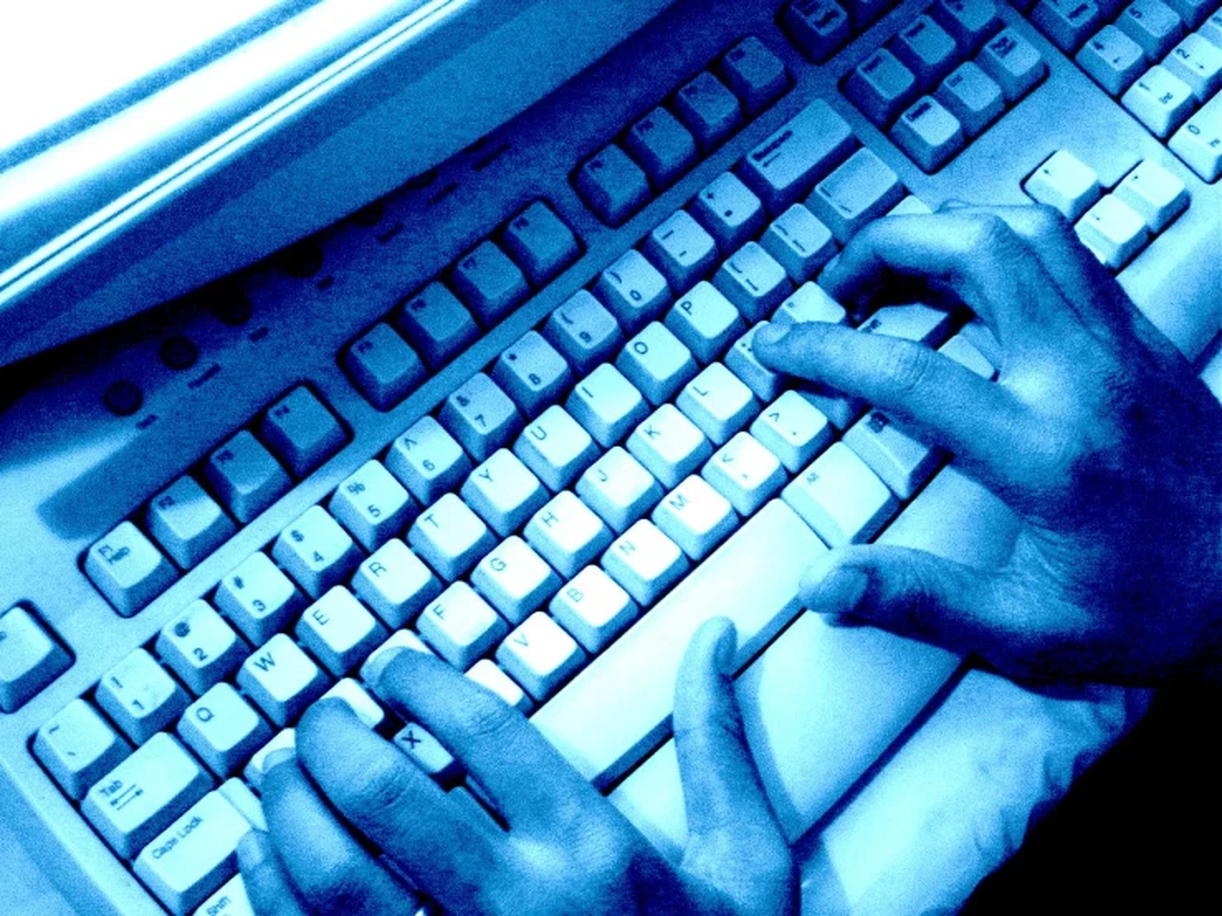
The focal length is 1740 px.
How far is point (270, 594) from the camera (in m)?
0.424
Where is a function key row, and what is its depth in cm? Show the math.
Pixel: (214, 503)
Edge pixels: (98, 589), (329, 410)
Size in pixels = sqrt((329 - 98)^2 + (589 - 410)^2) = 292 px
Real size: about 7.2 cm
Depth = focal length * real size / size in pixels = 1740 * 7.2 / 292 = 42.9 cm
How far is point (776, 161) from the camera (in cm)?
46.8
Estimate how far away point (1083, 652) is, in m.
0.458
